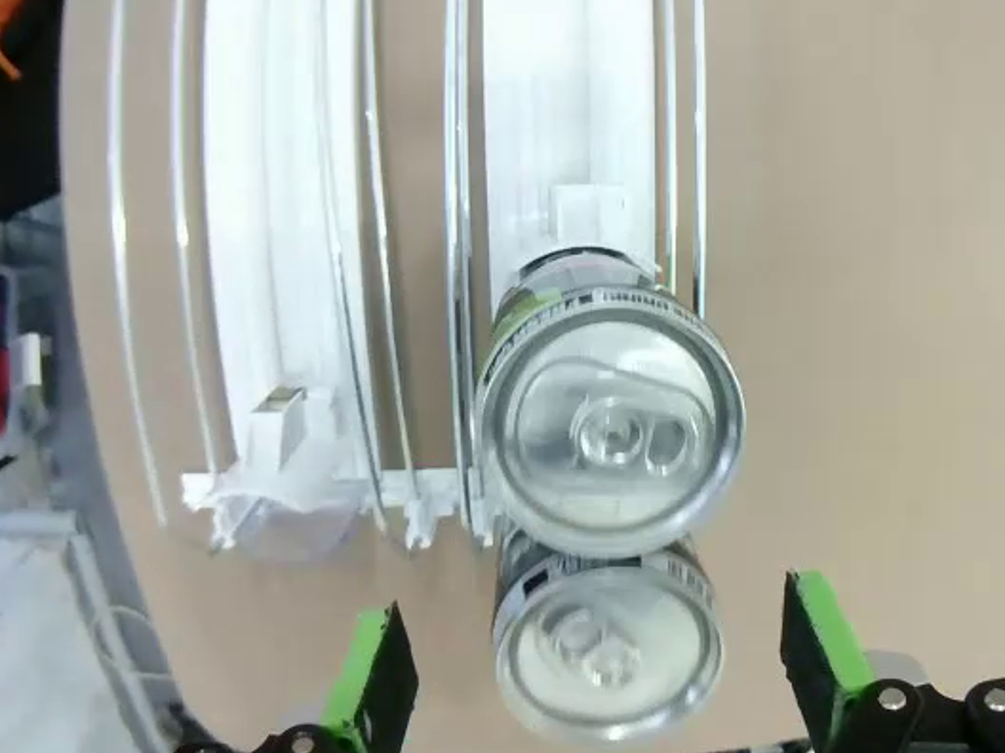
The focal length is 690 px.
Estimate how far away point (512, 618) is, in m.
0.152
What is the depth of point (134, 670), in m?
1.351
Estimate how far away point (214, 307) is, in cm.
26.9
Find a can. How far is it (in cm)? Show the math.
Location: (608, 402)
Opposite edges: (476, 402), (743, 402)
Size in pixels = 743 − 476 = 267 px
Real size ≈ 5.4 cm
Depth = focal length × real size ÷ size in pixels = 690 × 5.4 ÷ 267 = 14.0 cm
